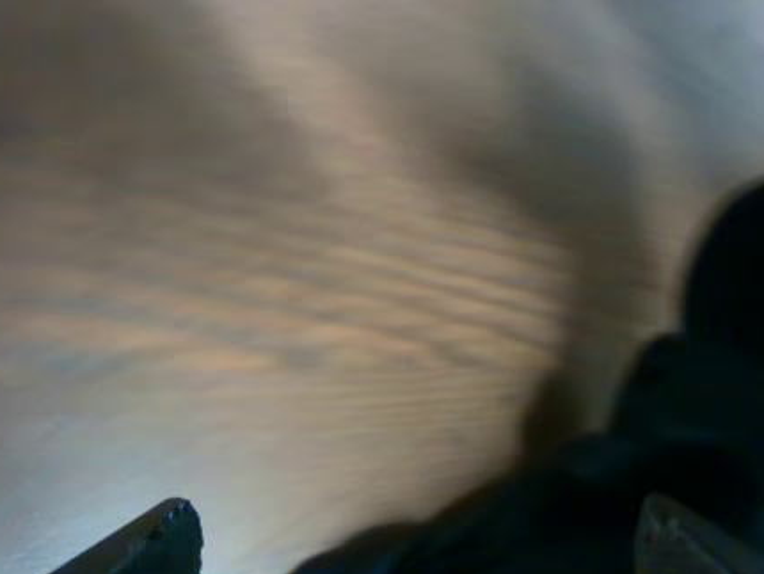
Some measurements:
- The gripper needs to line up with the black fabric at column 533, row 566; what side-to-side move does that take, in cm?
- Right by 5.7cm.
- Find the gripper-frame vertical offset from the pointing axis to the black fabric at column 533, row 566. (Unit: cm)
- Down by 13.8cm.
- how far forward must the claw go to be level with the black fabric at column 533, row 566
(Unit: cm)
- 11.1cm.
